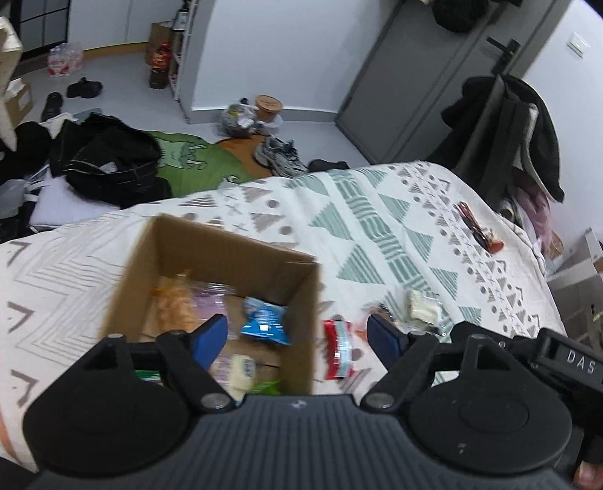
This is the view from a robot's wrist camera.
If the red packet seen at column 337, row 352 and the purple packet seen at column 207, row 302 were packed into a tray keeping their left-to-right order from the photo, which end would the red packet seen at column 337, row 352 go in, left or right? Right.
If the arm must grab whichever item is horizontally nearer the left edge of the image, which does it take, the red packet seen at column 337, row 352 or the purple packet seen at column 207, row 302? The purple packet.
